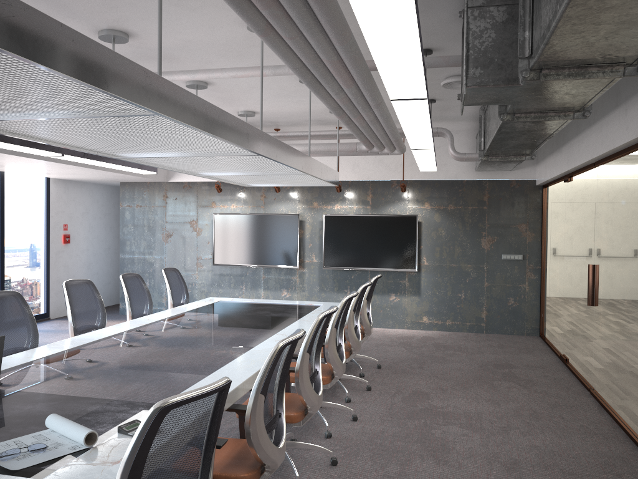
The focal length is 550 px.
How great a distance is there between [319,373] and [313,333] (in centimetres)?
51

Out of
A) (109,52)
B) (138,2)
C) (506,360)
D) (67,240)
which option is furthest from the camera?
(67,240)

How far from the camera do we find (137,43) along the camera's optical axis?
498 cm

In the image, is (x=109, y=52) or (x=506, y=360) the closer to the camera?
(x=109, y=52)

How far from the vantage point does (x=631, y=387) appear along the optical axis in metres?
4.65

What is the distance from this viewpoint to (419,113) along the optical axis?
352 cm

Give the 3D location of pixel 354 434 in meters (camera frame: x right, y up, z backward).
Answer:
(0.29, -1.62, -4.60)

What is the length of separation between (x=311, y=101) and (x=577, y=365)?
4581 millimetres

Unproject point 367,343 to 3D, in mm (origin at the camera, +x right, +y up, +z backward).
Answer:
(726, -1550, -8206)

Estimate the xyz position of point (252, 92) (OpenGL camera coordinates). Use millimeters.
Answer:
(-808, 1787, -6728)

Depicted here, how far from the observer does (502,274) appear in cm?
906

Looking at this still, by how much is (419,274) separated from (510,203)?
1.88 m

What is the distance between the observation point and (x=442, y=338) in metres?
8.65

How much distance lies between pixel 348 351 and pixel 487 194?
15.1ft

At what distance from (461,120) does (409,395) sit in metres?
4.45

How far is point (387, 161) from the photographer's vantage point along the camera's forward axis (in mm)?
9438

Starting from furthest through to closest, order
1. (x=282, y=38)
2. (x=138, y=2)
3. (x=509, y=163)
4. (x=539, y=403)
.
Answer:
(x=509, y=163), (x=539, y=403), (x=138, y=2), (x=282, y=38)

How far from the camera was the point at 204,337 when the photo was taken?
4.82m

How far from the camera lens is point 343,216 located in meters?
9.50

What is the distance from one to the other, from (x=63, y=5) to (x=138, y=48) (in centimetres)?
102

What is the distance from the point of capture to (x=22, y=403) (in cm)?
299

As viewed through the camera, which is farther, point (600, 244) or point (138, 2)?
point (600, 244)

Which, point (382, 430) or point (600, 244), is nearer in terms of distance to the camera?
point (382, 430)
